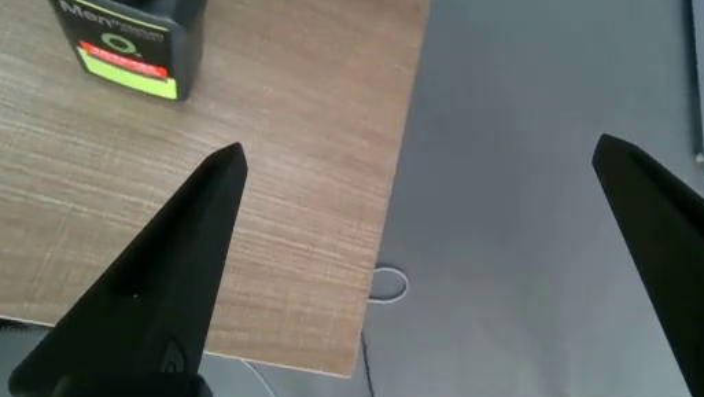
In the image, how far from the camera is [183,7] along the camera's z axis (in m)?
0.231

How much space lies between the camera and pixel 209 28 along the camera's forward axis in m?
0.311

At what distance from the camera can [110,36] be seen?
0.243 m

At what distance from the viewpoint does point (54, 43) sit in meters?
0.281

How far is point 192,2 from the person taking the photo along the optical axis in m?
0.235

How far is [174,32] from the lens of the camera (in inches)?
9.11

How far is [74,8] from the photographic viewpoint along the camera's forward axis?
0.225 m

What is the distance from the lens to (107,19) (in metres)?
0.229
